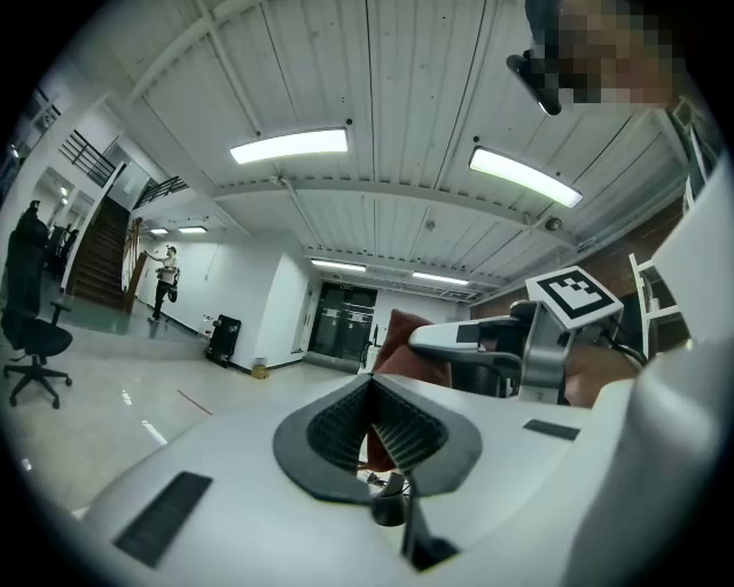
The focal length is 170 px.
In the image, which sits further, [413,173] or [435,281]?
[435,281]

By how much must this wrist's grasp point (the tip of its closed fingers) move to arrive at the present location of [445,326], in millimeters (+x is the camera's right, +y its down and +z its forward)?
(62, -21, 35)

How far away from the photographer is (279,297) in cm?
320.8

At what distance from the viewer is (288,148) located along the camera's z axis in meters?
1.161

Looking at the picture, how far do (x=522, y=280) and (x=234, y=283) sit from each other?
592.3cm

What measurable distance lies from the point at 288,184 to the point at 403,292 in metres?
4.134

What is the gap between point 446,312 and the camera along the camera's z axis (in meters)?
4.934

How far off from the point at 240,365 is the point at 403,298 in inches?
169.96

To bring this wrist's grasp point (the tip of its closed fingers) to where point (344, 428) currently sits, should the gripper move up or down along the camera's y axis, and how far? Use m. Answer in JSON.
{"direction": "down", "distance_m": 0.025}

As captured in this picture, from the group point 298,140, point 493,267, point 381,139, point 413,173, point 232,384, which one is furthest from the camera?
point 493,267

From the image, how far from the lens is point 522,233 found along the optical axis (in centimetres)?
197.9

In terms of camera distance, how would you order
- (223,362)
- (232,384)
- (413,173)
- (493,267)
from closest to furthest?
(413,173) → (232,384) → (223,362) → (493,267)

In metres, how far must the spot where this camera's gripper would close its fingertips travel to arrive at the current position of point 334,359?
4.941

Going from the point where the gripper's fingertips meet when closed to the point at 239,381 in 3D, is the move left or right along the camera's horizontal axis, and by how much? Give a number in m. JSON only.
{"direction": "left", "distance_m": 2.017}

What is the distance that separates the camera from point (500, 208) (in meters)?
1.759

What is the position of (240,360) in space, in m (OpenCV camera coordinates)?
(-2.277, 1.260, 2.557)

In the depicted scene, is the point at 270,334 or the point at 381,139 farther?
the point at 270,334

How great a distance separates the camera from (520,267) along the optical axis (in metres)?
2.896

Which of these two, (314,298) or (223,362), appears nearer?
(223,362)

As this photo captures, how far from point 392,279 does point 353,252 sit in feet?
4.276

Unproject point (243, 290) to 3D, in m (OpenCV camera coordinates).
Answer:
(-2.377, 0.007, 2.904)

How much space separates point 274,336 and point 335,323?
191.8cm

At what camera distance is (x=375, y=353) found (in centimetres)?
176.1

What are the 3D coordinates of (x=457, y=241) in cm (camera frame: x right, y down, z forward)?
(155.2, -85.4, 275.4)

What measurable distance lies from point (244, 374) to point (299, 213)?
9.719 feet

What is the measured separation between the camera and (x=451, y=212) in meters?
2.164

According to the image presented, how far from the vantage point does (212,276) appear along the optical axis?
2991mm
